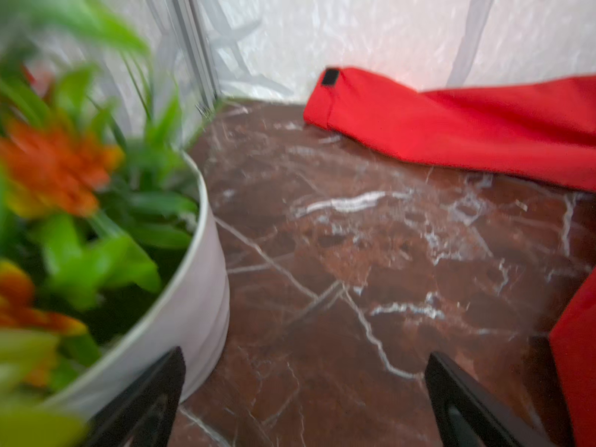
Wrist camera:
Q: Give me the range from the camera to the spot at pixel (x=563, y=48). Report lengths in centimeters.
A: 30.8
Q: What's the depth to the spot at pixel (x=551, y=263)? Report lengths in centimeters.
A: 21.1
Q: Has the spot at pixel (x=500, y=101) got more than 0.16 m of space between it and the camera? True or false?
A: true
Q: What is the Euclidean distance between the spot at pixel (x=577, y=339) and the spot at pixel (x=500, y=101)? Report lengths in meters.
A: 0.277
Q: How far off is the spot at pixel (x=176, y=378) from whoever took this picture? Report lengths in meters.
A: 0.092
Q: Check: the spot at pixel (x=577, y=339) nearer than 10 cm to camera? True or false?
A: false
